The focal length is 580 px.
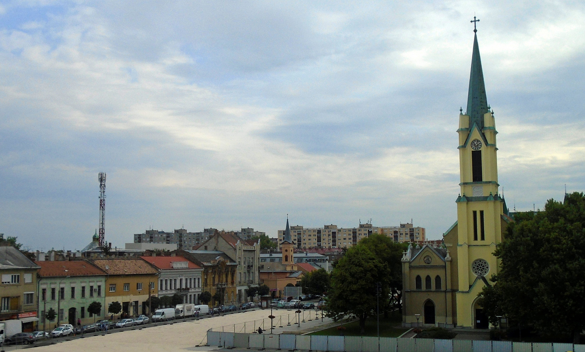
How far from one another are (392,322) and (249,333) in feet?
70.3

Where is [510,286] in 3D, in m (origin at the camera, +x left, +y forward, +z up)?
(-16.65, 44.09, -8.43)

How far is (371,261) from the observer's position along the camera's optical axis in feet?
198

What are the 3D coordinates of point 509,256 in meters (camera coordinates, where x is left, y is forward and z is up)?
(-17.03, 45.25, -6.30)

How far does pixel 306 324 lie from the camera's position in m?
67.1

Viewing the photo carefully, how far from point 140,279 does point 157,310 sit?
7364mm

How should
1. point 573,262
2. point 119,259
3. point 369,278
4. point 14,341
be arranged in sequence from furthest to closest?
1. point 119,259
2. point 369,278
3. point 14,341
4. point 573,262

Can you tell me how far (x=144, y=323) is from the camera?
216 ft

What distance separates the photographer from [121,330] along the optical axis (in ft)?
194

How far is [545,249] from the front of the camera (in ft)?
140

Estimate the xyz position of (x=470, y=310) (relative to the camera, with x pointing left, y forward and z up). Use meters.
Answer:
(-18.64, 60.53, -14.18)

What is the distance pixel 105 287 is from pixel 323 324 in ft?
87.6

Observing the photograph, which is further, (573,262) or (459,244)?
(459,244)

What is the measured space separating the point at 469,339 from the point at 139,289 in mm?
43949

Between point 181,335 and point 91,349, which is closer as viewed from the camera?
point 91,349

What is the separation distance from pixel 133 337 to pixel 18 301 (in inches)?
534

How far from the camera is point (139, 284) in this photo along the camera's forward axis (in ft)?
248

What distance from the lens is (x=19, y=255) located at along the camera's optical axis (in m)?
60.9

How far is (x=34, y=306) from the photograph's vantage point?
59719 millimetres

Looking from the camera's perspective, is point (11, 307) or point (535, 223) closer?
point (535, 223)

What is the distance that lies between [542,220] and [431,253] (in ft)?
67.4

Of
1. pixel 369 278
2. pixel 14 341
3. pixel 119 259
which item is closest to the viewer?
pixel 14 341

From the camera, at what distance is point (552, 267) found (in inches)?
1631
